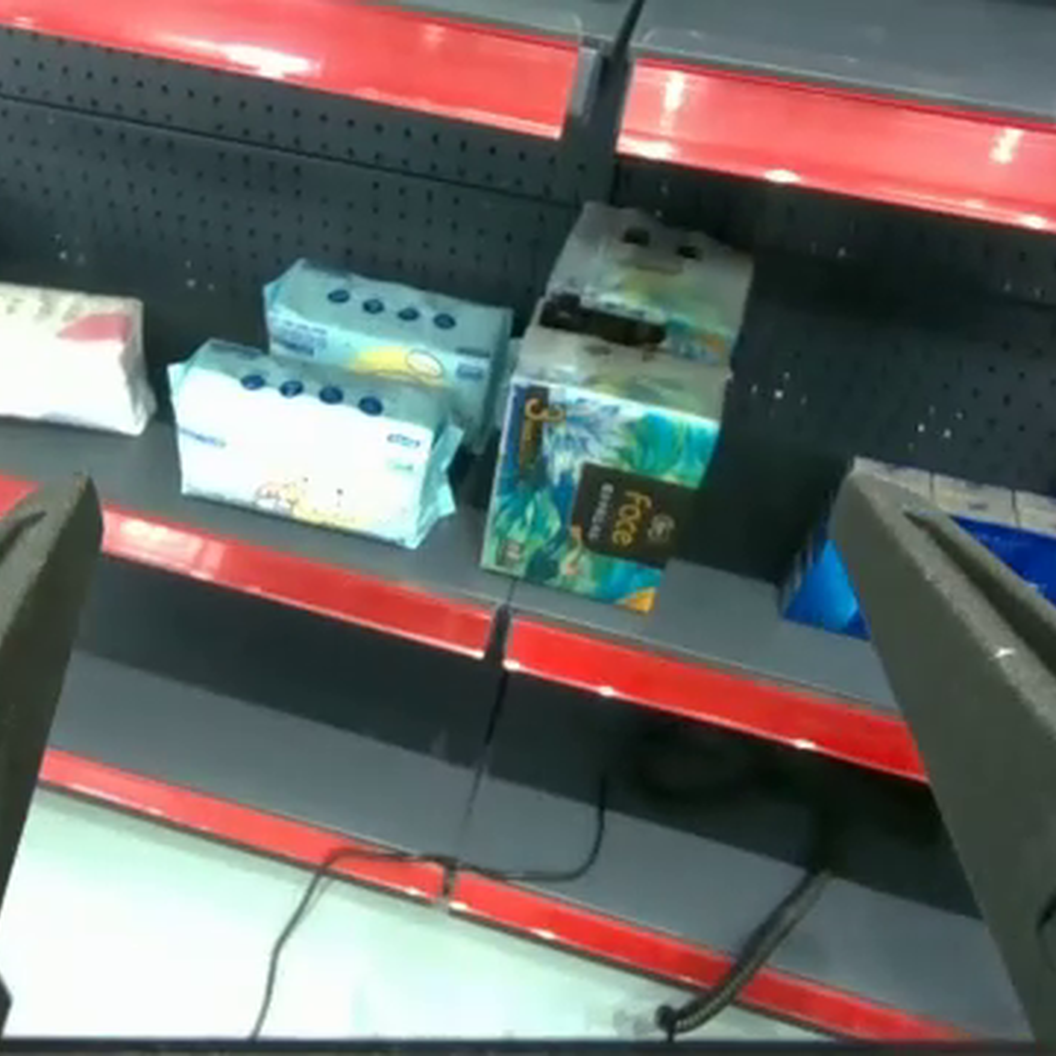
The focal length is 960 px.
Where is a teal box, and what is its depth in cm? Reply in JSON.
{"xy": [614, 409], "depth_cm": 59.2}
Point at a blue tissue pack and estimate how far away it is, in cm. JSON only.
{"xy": [321, 441], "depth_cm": 69.9}
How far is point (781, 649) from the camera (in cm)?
70.8
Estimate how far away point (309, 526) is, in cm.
74.9
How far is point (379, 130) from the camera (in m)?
0.76
